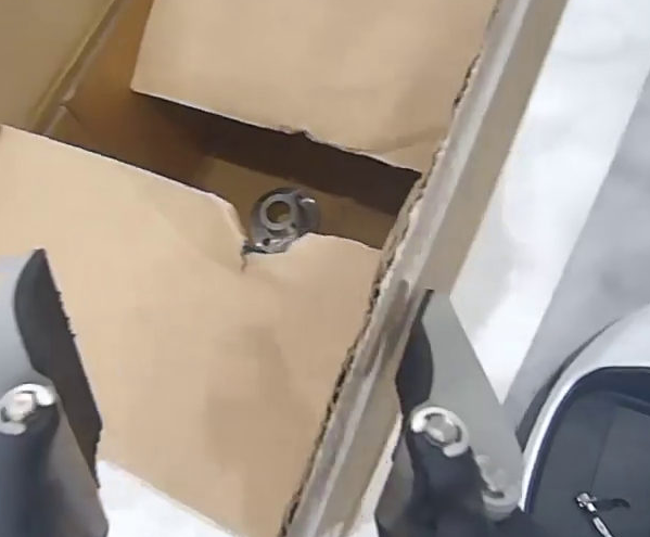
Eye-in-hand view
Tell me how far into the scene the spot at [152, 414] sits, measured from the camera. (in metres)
0.205 metres

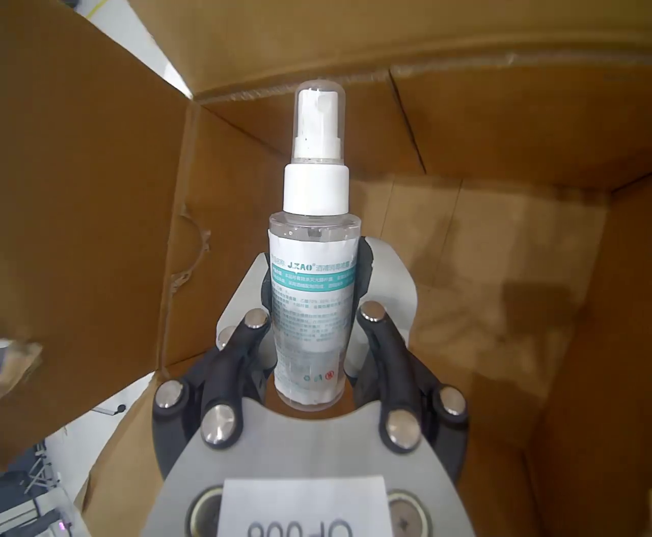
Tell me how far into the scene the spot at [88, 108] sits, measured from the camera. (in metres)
0.114 metres

